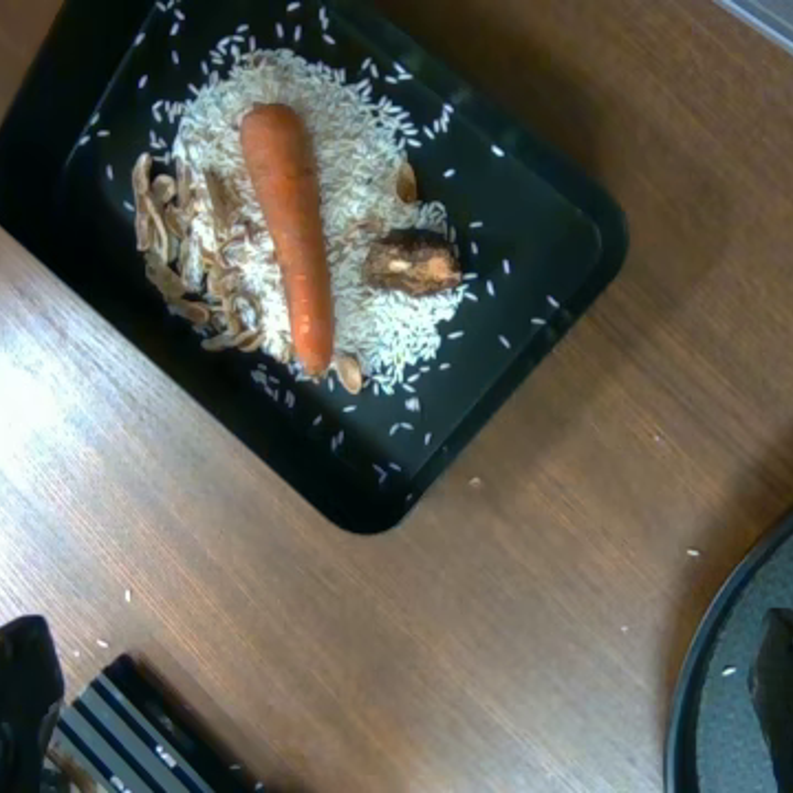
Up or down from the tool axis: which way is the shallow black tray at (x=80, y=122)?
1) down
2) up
2
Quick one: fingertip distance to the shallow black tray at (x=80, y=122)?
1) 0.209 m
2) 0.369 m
2
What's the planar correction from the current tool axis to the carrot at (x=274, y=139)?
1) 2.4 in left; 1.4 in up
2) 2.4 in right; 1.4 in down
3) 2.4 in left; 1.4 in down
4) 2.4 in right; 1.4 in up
1
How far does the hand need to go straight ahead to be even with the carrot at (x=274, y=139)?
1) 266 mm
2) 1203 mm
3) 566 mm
1
